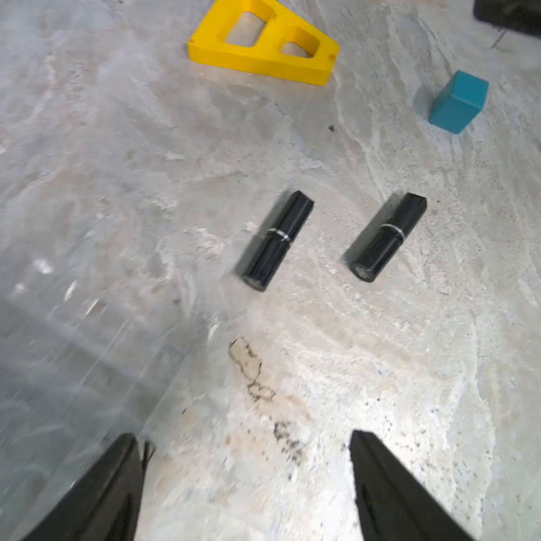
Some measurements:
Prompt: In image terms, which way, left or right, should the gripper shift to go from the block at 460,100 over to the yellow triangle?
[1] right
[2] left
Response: 2

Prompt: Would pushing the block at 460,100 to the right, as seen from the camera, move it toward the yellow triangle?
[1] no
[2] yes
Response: 1

